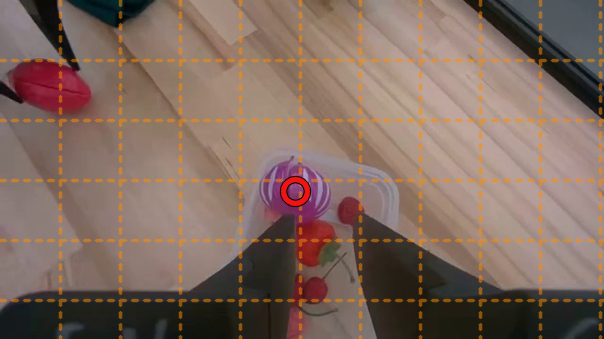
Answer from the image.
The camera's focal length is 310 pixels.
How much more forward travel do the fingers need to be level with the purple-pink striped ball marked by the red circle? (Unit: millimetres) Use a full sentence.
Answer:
The fingertips would draw even with the purple-pink striped ball marked by the red circle after a forward move of 110 mm.
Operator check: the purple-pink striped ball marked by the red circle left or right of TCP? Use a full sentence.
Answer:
Relative to my fingers, the purple-pink striped ball marked by the red circle is on my left.
